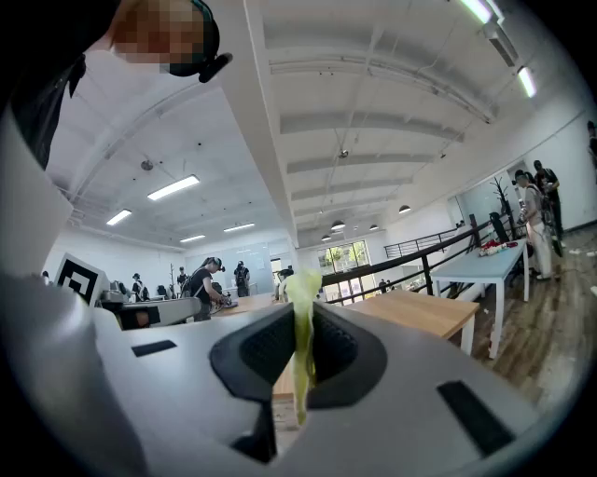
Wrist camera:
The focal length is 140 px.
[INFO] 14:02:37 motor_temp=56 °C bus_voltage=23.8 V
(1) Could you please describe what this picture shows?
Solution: A fisheye view from a gripper shows its dark jaws holding a limp yellow-green item in a bright white room with tables, a black railing and several people.
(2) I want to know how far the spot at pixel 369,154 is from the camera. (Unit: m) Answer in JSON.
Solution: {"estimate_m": 3.47}
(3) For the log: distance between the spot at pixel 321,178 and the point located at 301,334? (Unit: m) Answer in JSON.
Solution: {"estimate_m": 4.59}
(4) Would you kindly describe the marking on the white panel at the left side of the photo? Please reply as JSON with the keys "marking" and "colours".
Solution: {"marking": "square fiducial-style marker", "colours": ["black", "white"]}
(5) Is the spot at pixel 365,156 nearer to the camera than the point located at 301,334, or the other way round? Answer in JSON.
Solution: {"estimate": "point located at 301,334"}
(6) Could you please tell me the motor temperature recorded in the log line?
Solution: The recorded motor temperature is 56 °C.
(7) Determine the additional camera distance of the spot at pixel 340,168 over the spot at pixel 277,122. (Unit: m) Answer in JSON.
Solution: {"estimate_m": 1.83}
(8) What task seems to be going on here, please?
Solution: Gripping a soft, yellowish-green item
